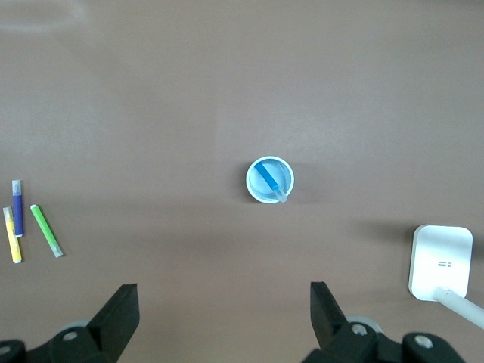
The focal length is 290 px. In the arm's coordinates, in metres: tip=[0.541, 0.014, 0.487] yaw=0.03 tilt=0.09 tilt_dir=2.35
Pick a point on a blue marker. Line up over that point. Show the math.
Blue marker: pixel (281, 196)
Going straight down, the gripper lands at: (250, 197)
Offset right in the picture ≈ 0.062 m
Offset up in the picture ≈ 0.012 m
Picture right, in the arm's axes = (cos(yaw), sin(yaw)) = (cos(0.03), sin(0.03)) = (1.000, 0.030)
Picture up, in the arm's axes = (-sin(yaw), cos(yaw)) = (-0.030, 1.000)
Move = offset right · picture right + offset up · picture up = 0.062 · (1.000, 0.030) + 0.012 · (-0.030, 1.000) = (0.062, 0.014) m
Target = tip + move = (0.541, 0.014) + (0.062, 0.014) = (0.603, 0.028) m
Length of the move = √(0.062² + 0.014²) = 0.064 m
Lined up before moving (within 0.02 m)? 0.064 ≥ 0.02, so no
